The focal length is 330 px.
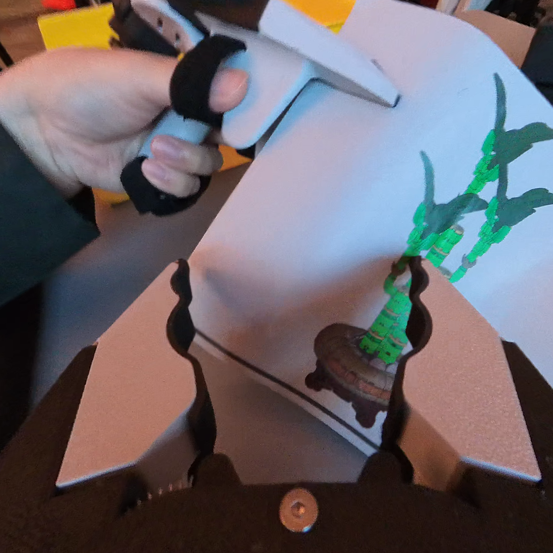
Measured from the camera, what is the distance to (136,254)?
0.906ft

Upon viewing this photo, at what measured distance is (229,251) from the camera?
15.0cm

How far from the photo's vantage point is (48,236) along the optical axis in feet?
0.636

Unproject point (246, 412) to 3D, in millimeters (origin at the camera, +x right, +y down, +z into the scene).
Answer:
(-16, 77, 182)

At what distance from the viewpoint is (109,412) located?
0.072 metres

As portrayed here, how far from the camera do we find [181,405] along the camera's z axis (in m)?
0.072

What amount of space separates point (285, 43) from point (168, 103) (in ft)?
0.216

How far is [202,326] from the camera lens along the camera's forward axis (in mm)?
153

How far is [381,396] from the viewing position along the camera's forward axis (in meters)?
0.137

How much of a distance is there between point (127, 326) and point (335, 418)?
0.326 feet

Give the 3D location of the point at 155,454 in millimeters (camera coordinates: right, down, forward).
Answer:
(-23, 34, 64)

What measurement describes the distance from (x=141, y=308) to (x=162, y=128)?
125 mm

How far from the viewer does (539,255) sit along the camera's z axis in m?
0.133

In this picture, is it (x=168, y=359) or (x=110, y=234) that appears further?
(x=110, y=234)

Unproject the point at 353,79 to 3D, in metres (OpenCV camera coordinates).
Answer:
(0.031, -0.079, 0.131)

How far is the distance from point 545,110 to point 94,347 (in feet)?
0.615

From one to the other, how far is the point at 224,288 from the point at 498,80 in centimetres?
14.3

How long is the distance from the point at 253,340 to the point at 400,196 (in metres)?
0.088

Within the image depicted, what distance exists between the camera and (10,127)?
17.4cm
